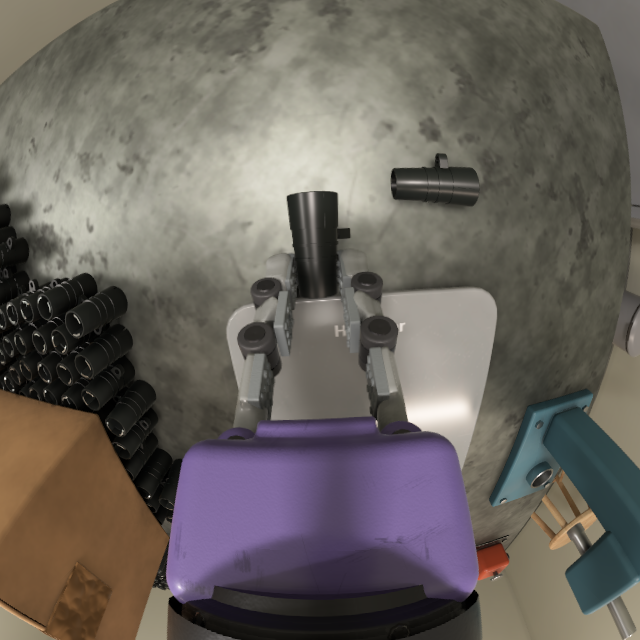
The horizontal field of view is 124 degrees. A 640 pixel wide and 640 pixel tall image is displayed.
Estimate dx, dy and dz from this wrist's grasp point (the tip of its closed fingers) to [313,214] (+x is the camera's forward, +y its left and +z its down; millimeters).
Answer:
(-12, 2, -28)

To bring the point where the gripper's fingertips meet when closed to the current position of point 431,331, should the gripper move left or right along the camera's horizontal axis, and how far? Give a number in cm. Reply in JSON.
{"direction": "right", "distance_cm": 6.8}

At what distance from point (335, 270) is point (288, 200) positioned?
3.8 cm

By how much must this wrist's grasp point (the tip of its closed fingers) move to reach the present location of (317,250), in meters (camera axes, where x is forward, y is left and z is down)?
(-0.005, 0.000, -0.014)

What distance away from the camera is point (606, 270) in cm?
16.8

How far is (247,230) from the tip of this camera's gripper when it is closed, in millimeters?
65

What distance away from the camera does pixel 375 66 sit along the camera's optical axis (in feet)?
0.419

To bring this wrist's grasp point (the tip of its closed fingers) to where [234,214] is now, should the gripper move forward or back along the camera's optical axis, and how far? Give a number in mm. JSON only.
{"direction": "forward", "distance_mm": 31}

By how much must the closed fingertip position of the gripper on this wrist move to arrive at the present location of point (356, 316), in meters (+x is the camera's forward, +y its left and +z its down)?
(-0.028, -0.014, 0.015)

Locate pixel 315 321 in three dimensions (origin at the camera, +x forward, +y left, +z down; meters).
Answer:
(0.165, 0.003, 0.001)

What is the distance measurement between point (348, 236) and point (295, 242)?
0.085 feet

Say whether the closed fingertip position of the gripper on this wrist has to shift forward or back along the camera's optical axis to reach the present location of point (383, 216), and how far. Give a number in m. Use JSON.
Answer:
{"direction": "forward", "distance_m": 0.032}

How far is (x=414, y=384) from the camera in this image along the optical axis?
0.591ft

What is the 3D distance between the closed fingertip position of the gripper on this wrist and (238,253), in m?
0.066

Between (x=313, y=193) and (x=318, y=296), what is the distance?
4.5cm

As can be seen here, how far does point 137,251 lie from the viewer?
0.546ft

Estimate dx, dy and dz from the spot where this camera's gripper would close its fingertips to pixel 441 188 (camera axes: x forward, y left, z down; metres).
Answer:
(0.007, -0.065, -0.054)

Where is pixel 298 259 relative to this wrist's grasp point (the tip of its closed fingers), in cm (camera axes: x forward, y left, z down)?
(-0.1, 0.8, -1.1)

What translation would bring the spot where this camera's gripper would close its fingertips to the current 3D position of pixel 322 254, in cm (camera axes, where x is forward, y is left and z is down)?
(-0.4, -0.2, -1.2)

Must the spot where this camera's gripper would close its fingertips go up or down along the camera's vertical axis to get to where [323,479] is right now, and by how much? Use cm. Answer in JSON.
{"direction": "down", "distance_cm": 4.6}
